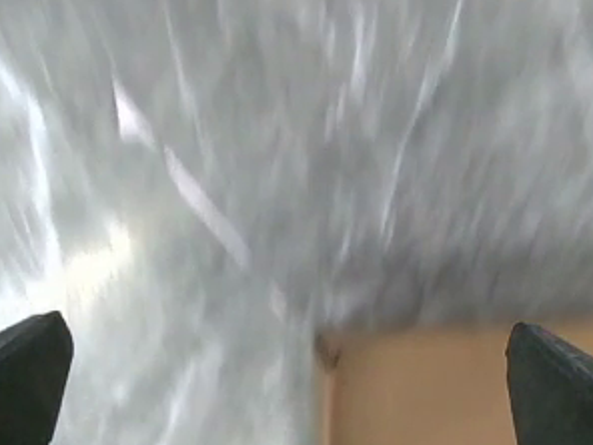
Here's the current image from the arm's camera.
1. Along the viewing direction, how far away is the spot at pixel (357, 287)? Give it in millimetres. Use a full sentence.
The photo places the spot at pixel (357, 287) at a depth of 364 millimetres.
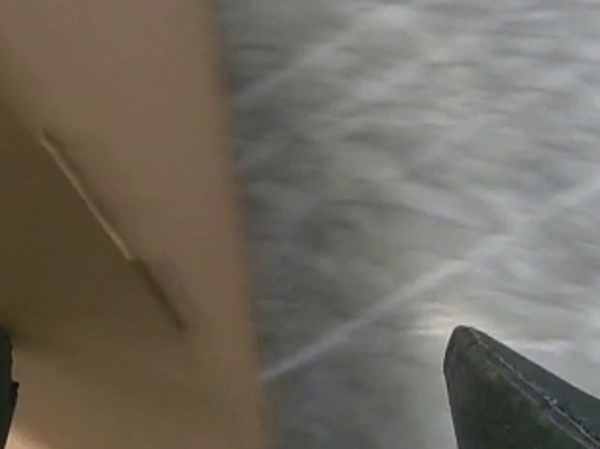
2. Along the viewing direction, how far away is the spot at pixel (250, 281)? Give it in millimetres. Use a full sentence.
The photo places the spot at pixel (250, 281) at a depth of 266 millimetres.
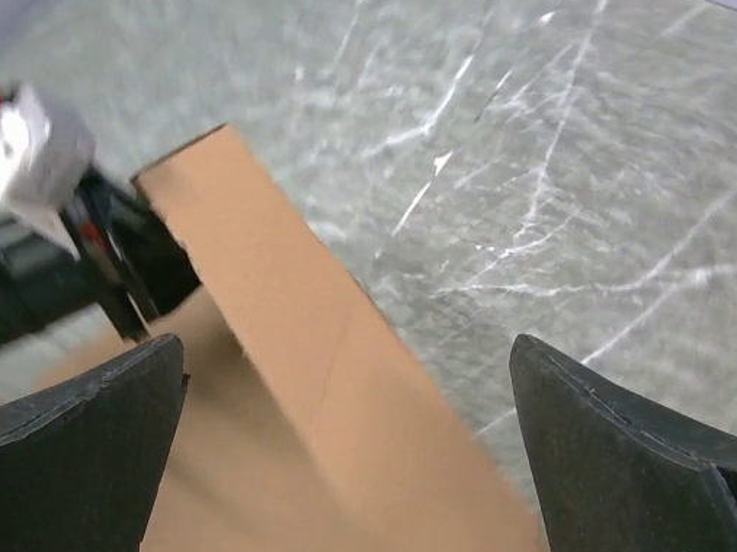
3. Along the viewing direction, how far away is the spot at pixel (532, 99)? Give it in millimetres. Use a full sentence.
The photo places the spot at pixel (532, 99) at a depth of 533 millimetres.
